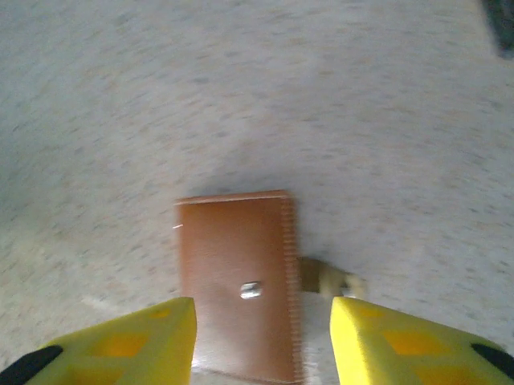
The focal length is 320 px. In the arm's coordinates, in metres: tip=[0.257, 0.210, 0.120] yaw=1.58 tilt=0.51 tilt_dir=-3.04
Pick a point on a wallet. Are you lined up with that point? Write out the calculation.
Wallet: at (239, 273)
Where the gripper would land: (269, 269)
Gap right in the picture ≈ -0.017 m
Gap up in the picture ≈ -0.003 m
Picture right, in the arm's axes = (cos(yaw), sin(yaw)) = (cos(1.58), sin(1.58)) = (-0.009, 1.000)
Picture up, in the arm's axes = (-sin(yaw), cos(yaw)) = (-1.000, -0.009)
Move = gap right × picture right + gap up × picture up = -0.017 × (-0.009, 1.000) + (-0.003) × (-1.000, -0.009) = (0.003, -0.017) m
Goal = tip + move = (0.257, 0.210) + (0.003, -0.017) = (0.260, 0.193) m
Length of the move = √(0.003² + (-0.017)²) = 0.017 m
Lined up (within 0.02 m)? 0.017 < 0.02, so yes
